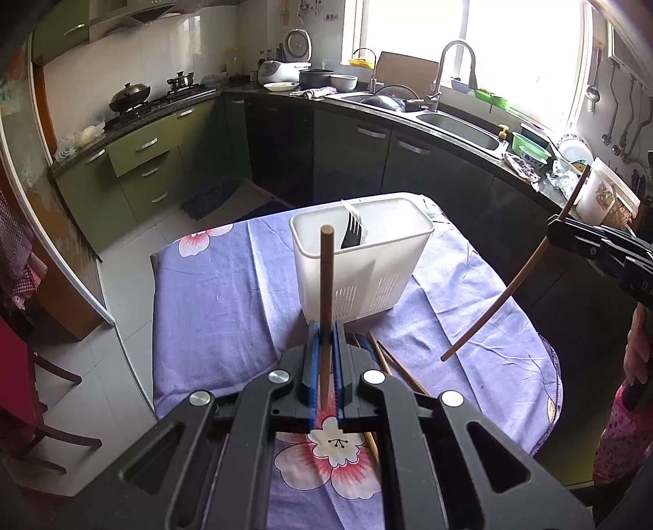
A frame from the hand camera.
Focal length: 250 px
the white utensil holder at (363,269) camera depth (mm) = 252
the dark fork at (353,235) depth (mm) = 268
relative depth the point at (112,211) wrt the purple flowered tablecloth at (212,294) (mm) = 826
nearer of the point at (462,406) and the sink at (461,126) = point at (462,406)
straight-line distance the white utensil holder at (363,269) to the point at (163,356) (mm) = 303
